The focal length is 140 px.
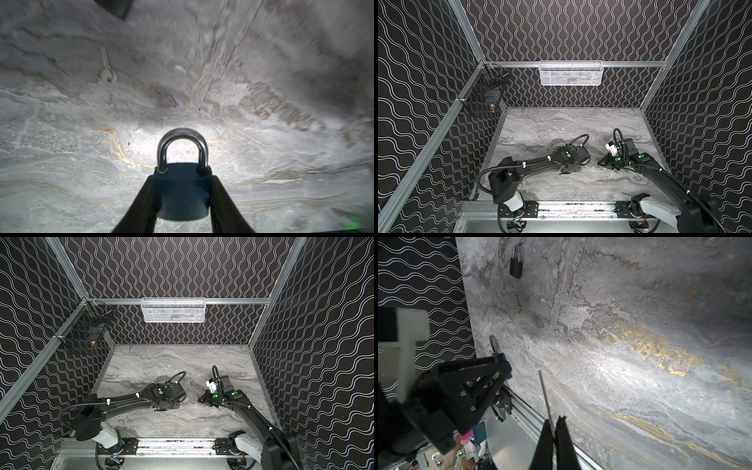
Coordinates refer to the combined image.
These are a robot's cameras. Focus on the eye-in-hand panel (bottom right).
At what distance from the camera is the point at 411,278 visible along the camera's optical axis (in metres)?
0.480

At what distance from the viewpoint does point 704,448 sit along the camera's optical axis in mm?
144

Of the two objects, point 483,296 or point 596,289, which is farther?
point 483,296

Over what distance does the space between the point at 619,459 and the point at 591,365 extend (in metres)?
0.129

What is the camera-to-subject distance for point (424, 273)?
505mm

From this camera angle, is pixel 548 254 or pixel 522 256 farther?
pixel 522 256

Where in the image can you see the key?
(545,395)

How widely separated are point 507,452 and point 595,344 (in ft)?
2.006

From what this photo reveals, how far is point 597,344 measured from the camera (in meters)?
0.193

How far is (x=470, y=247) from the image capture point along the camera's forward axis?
413mm

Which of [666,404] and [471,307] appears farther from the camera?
[471,307]

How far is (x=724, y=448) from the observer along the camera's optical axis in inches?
5.29

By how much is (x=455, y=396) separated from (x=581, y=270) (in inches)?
7.92

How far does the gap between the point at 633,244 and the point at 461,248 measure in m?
0.619

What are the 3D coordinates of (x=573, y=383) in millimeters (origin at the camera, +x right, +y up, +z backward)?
(12, -45, -241)

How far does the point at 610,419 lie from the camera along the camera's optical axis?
20.7cm

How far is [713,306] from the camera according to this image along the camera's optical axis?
0.381 ft

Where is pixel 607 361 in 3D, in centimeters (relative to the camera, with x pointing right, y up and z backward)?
(5.3, -0.9, -18.9)
